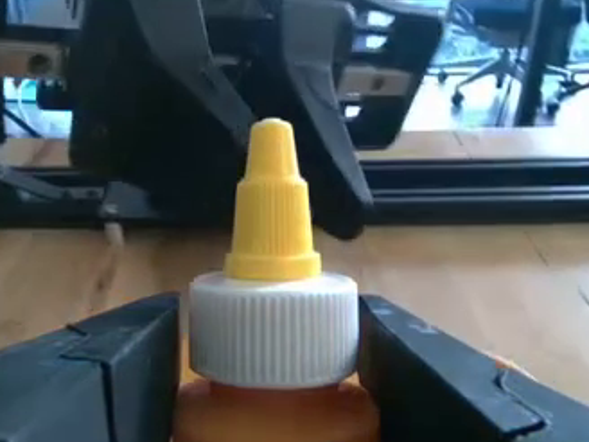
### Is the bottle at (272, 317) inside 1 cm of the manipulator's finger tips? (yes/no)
No.

